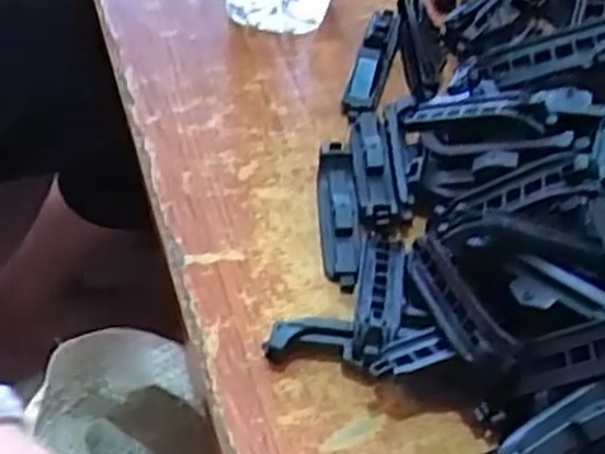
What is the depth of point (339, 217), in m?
0.366
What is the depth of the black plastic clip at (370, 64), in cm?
43.4
